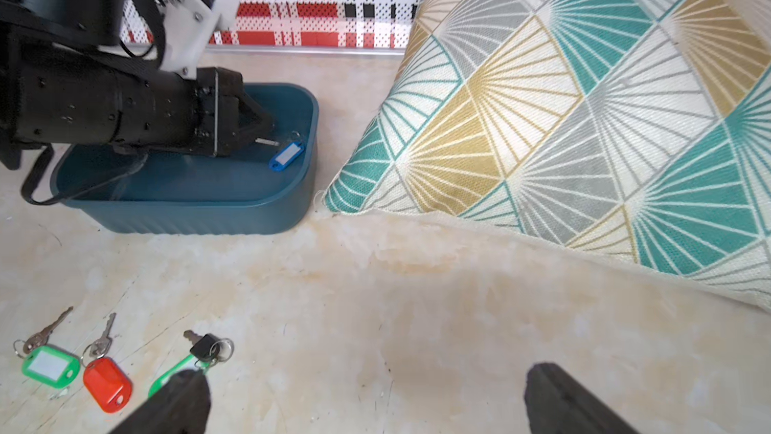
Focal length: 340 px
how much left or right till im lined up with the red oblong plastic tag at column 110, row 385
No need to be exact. 20 cm left.
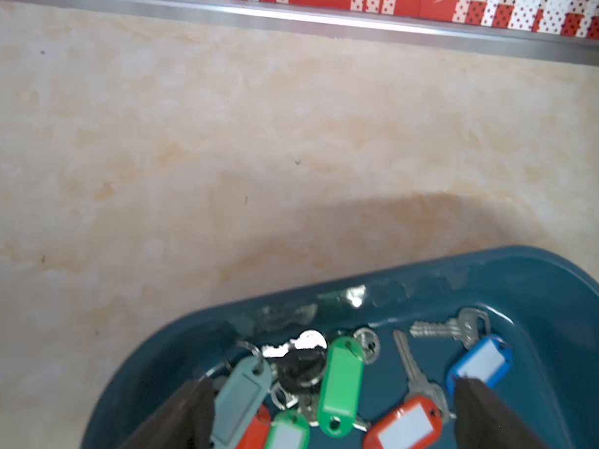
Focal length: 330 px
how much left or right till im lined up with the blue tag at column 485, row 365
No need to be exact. 9 cm right.
